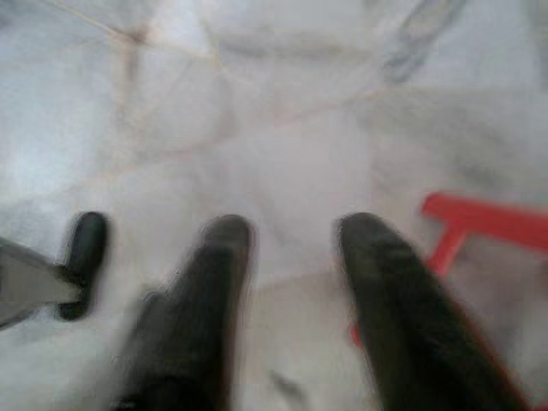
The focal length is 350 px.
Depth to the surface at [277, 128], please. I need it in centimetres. Around 68.1 cm.
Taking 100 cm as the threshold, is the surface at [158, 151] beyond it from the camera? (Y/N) N.
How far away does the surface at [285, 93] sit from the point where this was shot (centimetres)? Around 68.6 cm.
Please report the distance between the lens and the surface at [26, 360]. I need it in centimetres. Around 63.0 cm.
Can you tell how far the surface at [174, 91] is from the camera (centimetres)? Around 64.9 cm.
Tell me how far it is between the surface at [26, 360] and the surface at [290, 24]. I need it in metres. Around 0.809 m.
